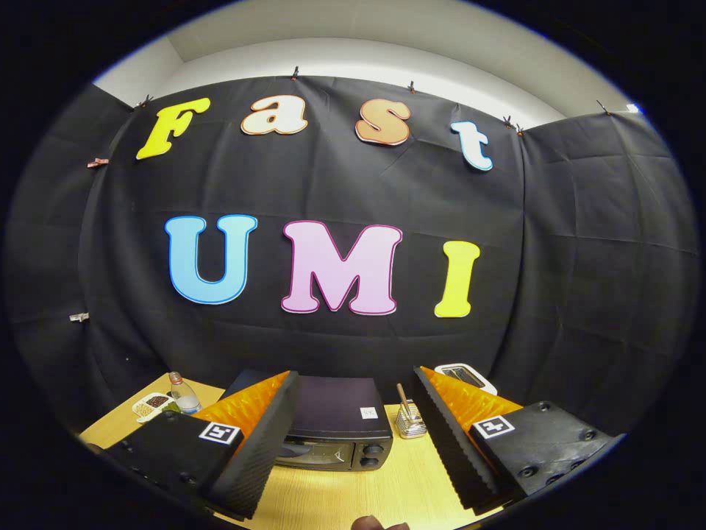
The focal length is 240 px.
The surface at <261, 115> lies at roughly 66 cm from the camera.
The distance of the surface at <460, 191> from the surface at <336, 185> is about 44 cm.
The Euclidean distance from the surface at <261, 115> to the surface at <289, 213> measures 46 cm.
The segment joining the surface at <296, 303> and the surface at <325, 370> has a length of 27 cm.
